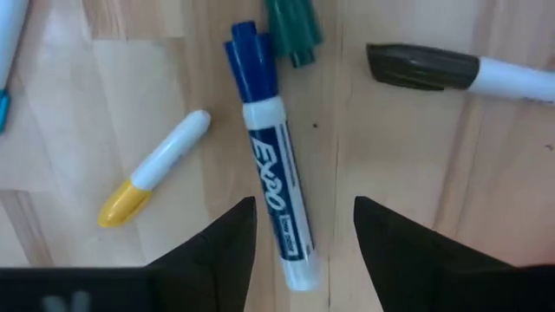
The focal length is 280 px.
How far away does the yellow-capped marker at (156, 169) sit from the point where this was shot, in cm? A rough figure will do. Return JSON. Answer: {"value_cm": 13}
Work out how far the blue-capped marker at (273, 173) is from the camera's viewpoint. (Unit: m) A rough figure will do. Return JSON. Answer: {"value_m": 0.11}
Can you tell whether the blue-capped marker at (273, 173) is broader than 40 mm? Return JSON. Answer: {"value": false}
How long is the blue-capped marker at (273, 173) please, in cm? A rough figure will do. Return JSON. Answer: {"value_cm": 12}
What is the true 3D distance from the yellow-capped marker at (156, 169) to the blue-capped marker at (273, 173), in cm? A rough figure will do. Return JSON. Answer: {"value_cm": 6}
